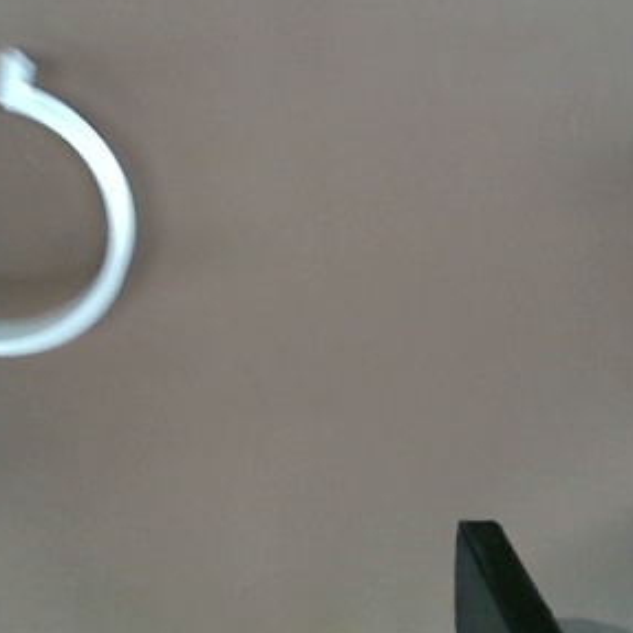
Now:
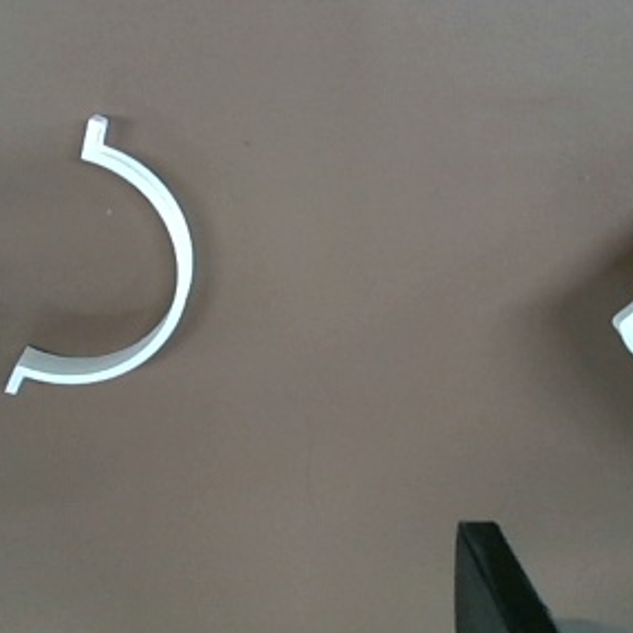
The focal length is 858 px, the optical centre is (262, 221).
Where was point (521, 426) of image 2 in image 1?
[494, 392]
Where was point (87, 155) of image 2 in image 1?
[5, 99]
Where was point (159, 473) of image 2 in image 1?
[102, 445]
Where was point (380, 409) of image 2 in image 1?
[341, 375]
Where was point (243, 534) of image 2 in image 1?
[195, 507]
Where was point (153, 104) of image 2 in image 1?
[81, 40]
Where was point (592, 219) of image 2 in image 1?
[577, 169]
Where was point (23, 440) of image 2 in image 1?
out of view
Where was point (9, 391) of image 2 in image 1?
out of view
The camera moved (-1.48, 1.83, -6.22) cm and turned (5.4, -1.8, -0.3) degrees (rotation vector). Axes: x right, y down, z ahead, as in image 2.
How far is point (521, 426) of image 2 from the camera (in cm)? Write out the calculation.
In image 1: (494, 392)
Lens distortion: small
Corrected for the turn = (494, 392) rotated by (-5.4, 1.8, 0.3) degrees = (528, 481)
Parallax in y = 481 - 426 = 55 px
Pixels from centre = 481 - 221 = 260 px
Depth = (focal length · move down - pixels from centre · move ahead) / parallax = (858 · 1.83 - 260 · (-6.22)) / 55 = (1570.14 - (-1617.2)) / 55 = 3187.34 / 55 = 58.0 cm
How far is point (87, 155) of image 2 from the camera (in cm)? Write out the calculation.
In image 1: (5, 99)
Lens distortion: small
Corrected for the turn = (5, 99) rotated by (-5.4, 1.8, 0.3) degrees = (37, 180)
Parallax in x = 37 - 87 = -50 px
Pixels from centre = 37 - 262 = -225 px
Depth = (focal length · move right - pixels from centre · move ahead) / parallax = (858 · (-1.48) - (-225) · (-6.22)) / (-50) = (-1269.84 - 1399.5) / (-50) = -2669.34 / (-50) = 53.4 cm
